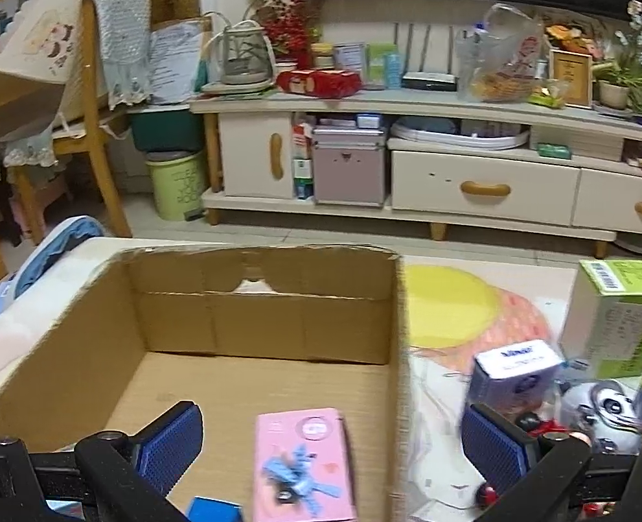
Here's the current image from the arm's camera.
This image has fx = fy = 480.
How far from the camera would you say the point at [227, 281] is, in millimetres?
345 mm

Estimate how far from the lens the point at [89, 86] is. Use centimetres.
128.5 cm

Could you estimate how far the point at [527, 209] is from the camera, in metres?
1.235 m

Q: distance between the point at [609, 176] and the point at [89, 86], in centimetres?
149.9 cm

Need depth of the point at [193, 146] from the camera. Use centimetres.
152.9 cm

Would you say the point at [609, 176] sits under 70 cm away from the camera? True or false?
false

